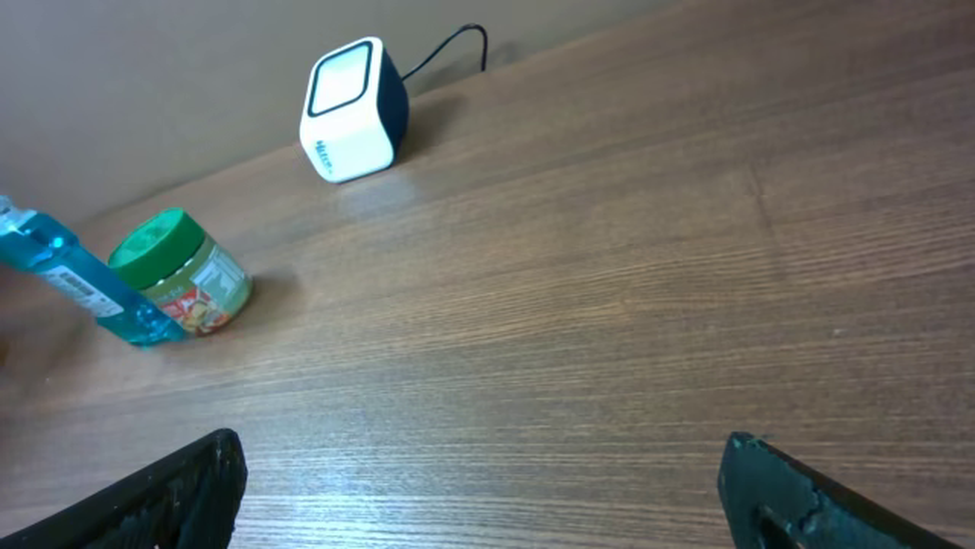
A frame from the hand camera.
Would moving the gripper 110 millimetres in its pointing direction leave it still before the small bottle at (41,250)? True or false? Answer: true
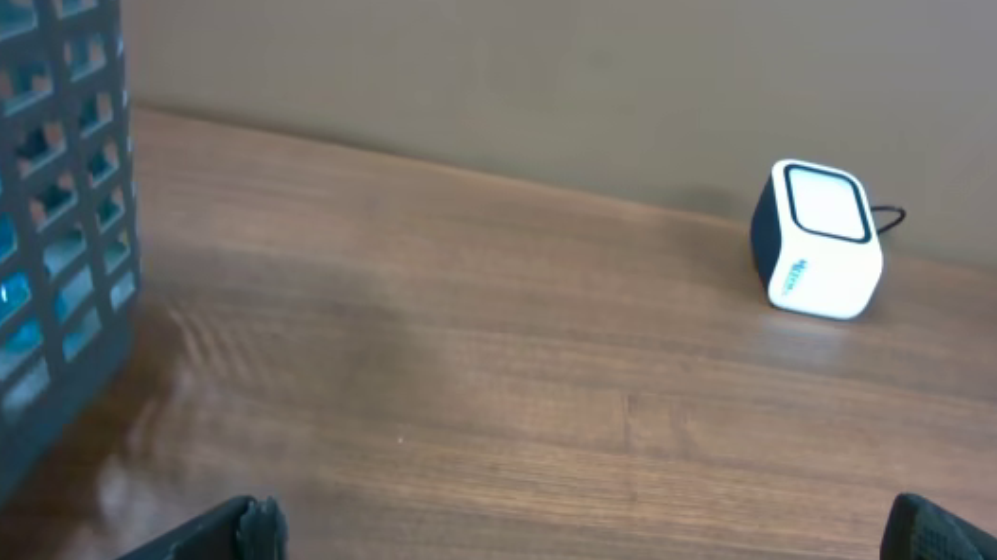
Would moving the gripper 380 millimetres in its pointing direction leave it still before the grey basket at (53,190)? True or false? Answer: false
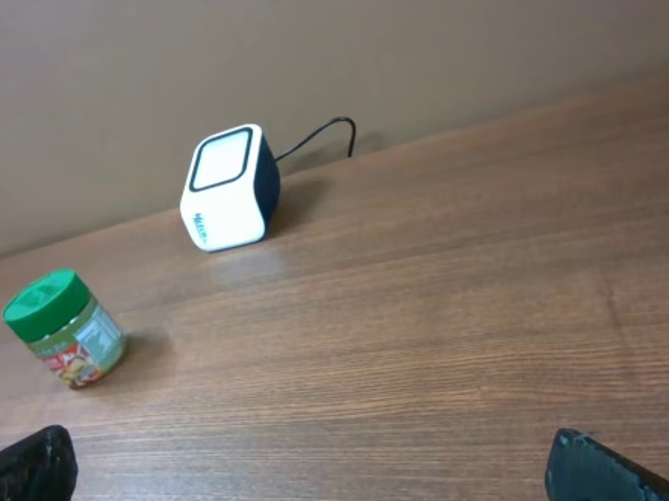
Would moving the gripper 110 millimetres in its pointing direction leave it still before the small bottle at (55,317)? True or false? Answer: true
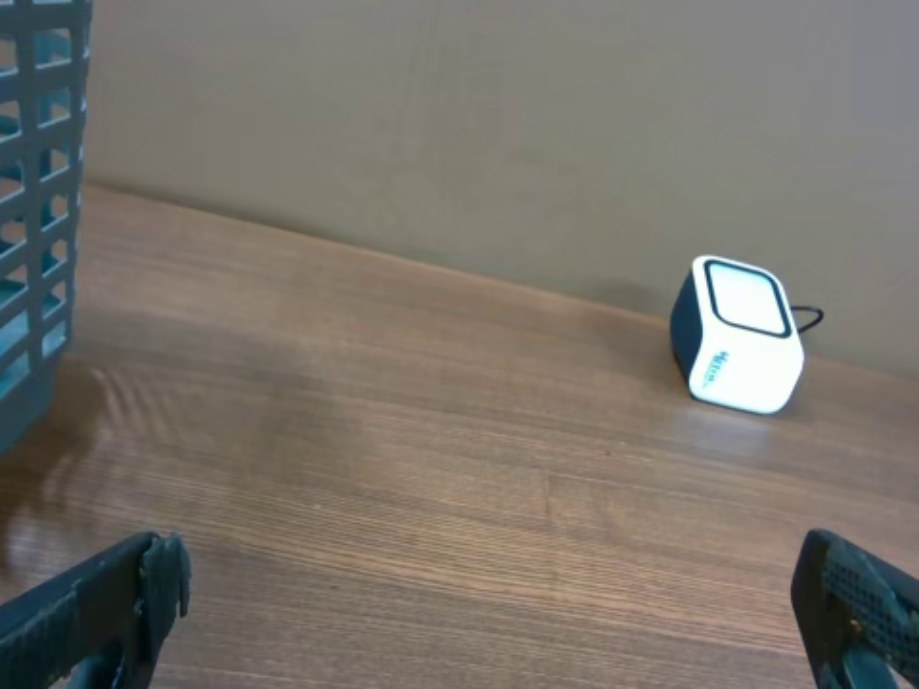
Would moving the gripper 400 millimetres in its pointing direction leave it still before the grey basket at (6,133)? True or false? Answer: false
